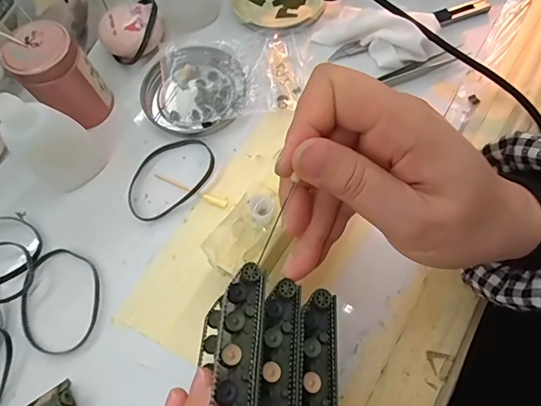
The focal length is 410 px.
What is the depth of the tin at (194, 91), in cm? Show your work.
Edges: (139, 90), (247, 90)
Actual size ≈ 8.2 cm
Size in pixels = 247 - 139 = 108 px
Distance from the camera = focal length · actual size / size in pixels = 410 · 8.2 / 108 = 31.1 cm
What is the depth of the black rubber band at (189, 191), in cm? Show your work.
Edges: (128, 207), (210, 148)
Actual size ≈ 7.2 cm
Size in pixels = √((210 - 128)² + (207 - 148)²) = 101 px
Distance from the camera = focal length · actual size / size in pixels = 410 · 7.2 / 101 = 29.2 cm
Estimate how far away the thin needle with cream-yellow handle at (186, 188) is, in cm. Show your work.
Edges: (155, 177), (227, 206)
Actual size ≈ 5.4 cm
Size in pixels = √((227 - 155)² + (206 - 177)²) = 78 px
Distance from the camera = focal length · actual size / size in pixels = 410 · 5.4 / 78 = 28.4 cm
